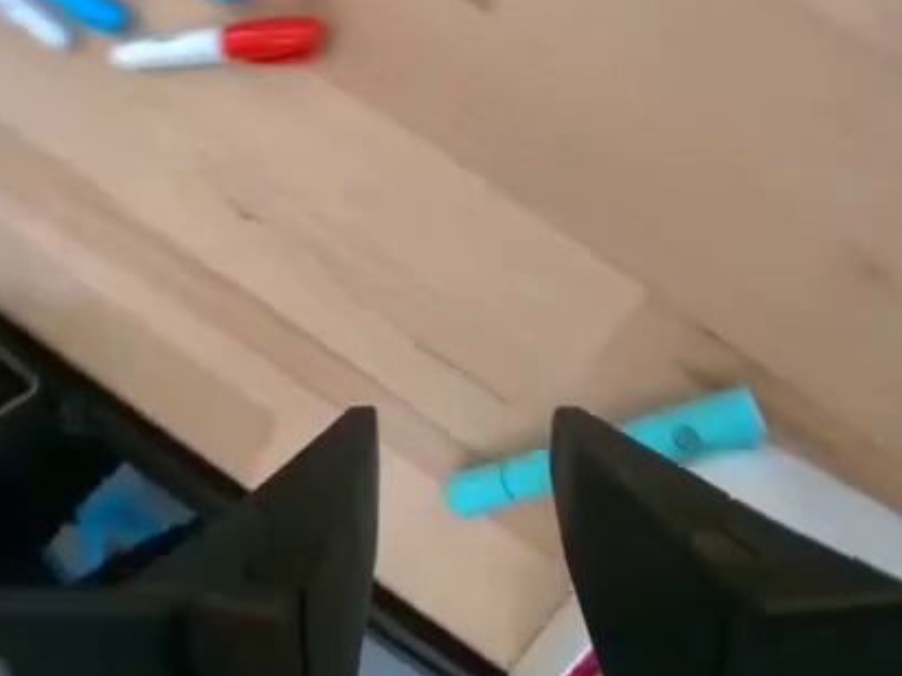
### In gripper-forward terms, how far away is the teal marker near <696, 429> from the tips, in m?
0.113 m.

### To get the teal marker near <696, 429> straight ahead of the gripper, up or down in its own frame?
Down.

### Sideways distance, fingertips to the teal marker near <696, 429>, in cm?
Right: 8.3 cm.

